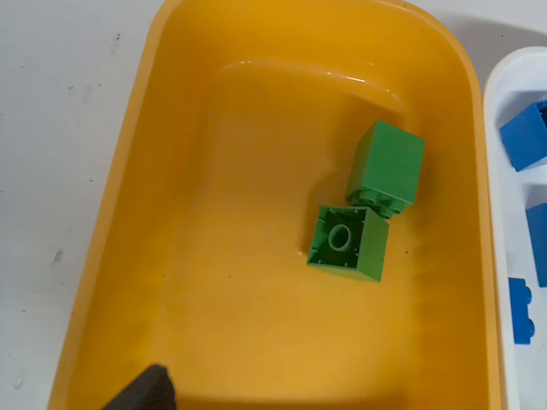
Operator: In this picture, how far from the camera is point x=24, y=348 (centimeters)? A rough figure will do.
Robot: I'd estimate 22 centimeters.
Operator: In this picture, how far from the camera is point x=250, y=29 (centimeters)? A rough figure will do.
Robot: I'd estimate 22 centimeters.
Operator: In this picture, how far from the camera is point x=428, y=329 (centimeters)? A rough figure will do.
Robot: I'd estimate 21 centimeters.
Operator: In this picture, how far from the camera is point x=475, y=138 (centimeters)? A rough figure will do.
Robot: I'd estimate 18 centimeters.
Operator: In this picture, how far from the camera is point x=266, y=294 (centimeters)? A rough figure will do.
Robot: I'd estimate 22 centimeters.
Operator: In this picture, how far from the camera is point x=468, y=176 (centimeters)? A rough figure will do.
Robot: I'd estimate 18 centimeters.
